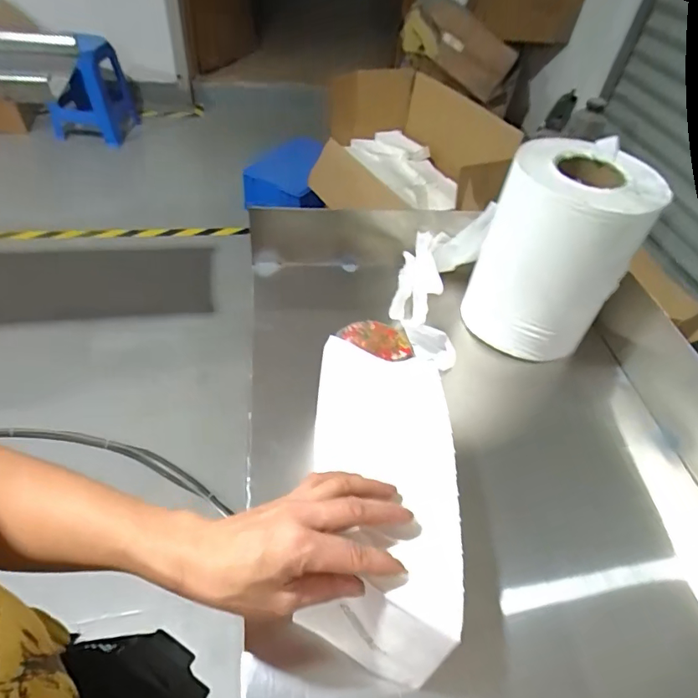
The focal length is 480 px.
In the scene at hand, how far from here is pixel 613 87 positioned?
7.045 feet

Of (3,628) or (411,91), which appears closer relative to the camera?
(3,628)

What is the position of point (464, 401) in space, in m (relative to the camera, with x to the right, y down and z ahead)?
(0.170, 0.077, 0.707)

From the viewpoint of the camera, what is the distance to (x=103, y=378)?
170.4 cm

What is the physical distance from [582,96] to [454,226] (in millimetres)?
2241

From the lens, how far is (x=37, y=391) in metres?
1.665

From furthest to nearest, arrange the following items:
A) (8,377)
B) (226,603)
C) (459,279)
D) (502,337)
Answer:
(8,377) → (459,279) → (502,337) → (226,603)

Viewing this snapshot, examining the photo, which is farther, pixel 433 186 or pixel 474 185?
pixel 433 186

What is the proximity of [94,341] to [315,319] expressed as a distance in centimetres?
118.4

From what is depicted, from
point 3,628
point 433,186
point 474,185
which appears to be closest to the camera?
point 3,628

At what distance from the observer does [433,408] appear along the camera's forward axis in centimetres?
43.6

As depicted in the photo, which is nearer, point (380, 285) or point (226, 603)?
point (226, 603)

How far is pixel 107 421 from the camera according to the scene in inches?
66.81

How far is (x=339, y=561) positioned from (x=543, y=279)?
409mm

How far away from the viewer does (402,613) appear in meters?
0.325

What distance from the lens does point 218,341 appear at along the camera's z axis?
5.530 feet

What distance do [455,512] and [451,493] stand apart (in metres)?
0.016

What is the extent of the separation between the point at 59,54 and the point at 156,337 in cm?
87.1

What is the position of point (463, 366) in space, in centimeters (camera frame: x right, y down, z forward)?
(16.4, 2.6, 68.6)

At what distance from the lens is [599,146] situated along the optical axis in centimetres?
57.4

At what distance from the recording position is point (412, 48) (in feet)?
6.772

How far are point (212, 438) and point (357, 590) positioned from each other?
148.3 centimetres

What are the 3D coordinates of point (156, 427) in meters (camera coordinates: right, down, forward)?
(-0.690, 0.281, 1.716)
